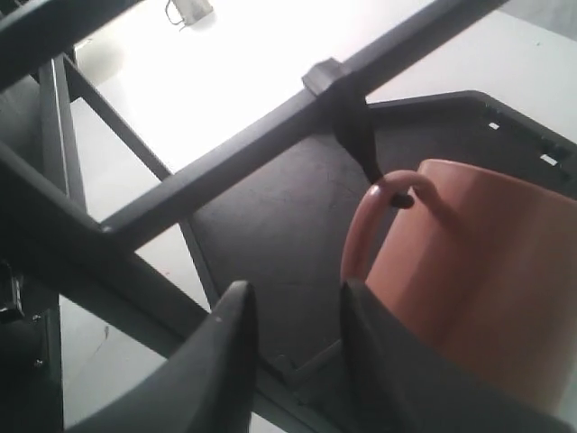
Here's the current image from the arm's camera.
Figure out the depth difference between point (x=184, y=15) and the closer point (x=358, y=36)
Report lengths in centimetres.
It's 26.3 centimetres deeper.
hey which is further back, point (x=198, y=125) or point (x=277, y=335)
Point (x=198, y=125) sits farther back.
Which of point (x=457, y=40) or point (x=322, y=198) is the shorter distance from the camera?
It's point (x=322, y=198).
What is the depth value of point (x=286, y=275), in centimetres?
Roughly 28.3 centimetres.
